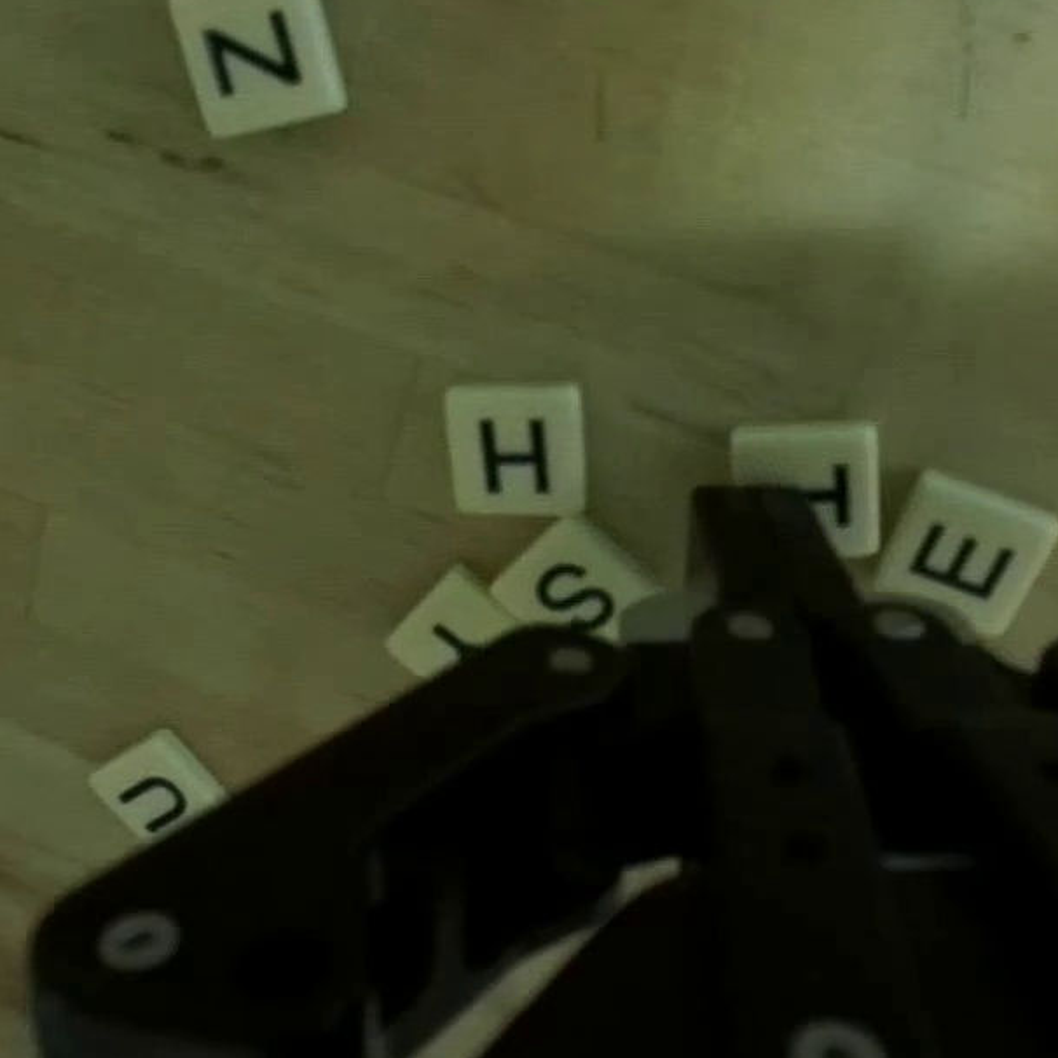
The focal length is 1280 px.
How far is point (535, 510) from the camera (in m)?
0.181
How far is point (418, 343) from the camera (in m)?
0.178
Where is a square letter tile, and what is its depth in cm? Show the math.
Position in the image: (248, 16)
Endpoints: (190, 71), (328, 32)
Apparent span = sqrt((328 - 190)**2 + (71 - 32)**2) = 143 px
Physical span ~ 1.9 cm
Distance = focal length * physical span / apparent span = 1280 * 1.9 / 143 = 17.0 cm
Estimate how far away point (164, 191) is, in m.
0.177
